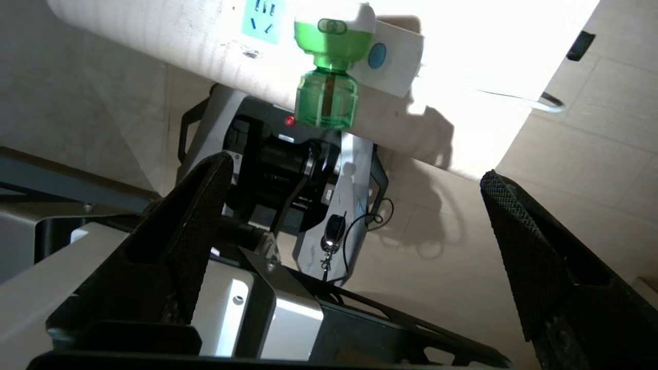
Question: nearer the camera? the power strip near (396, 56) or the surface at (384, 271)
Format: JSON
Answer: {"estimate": "power strip near (396, 56)"}

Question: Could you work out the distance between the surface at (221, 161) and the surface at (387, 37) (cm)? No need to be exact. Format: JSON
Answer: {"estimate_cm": 21}

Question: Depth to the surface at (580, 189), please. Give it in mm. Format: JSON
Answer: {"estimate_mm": 1029}

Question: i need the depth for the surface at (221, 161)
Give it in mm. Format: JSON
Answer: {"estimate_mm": 110}

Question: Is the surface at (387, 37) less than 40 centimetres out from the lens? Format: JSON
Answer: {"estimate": true}

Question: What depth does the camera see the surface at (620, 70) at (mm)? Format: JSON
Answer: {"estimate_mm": 912}

